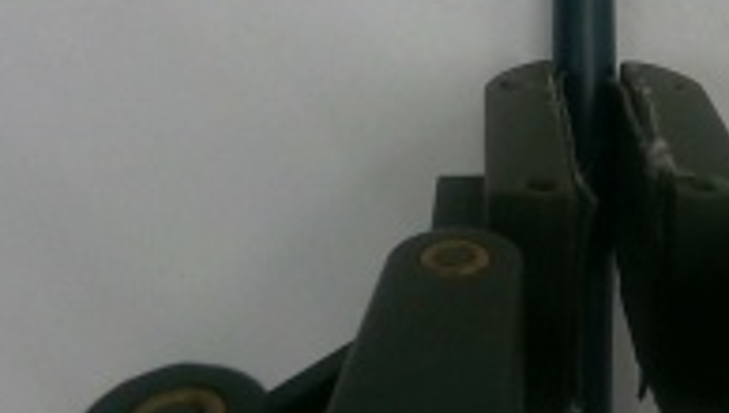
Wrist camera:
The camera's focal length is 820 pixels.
How much more distant from the viewpoint is pixel (x=340, y=242) than pixel (x=708, y=227) in m? A rough figure will do.
0.04 meters.
Find the depth of pixel (x=445, y=69). Answer in m. A rough figure will do.
0.11 meters.
Estimate the distance from the camera to pixel (x=501, y=91). Answer in m. A rough figure will do.
0.09 meters.
Is the separation between pixel (x=92, y=215) and the camera under 0.21 meters? Answer yes or no.
Yes.
